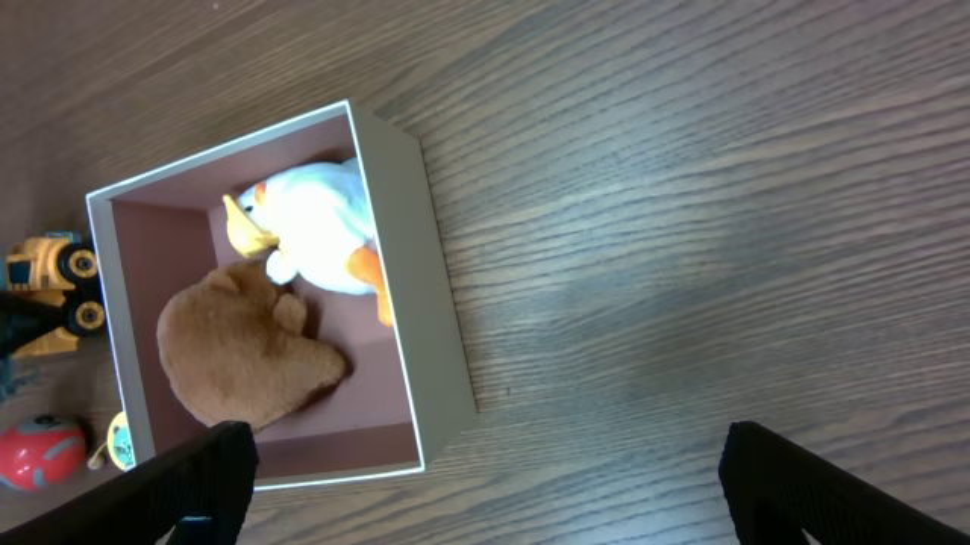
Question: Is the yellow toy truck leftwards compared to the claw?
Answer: Yes.

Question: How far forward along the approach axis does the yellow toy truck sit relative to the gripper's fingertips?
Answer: About 9.7 inches.

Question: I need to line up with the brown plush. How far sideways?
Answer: Left: 5.6 inches.

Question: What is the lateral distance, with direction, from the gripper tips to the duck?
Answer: Left: 4.0 inches.

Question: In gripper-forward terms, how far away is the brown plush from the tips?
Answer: About 6.7 inches.

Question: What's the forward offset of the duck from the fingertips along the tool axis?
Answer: About 7.5 inches.

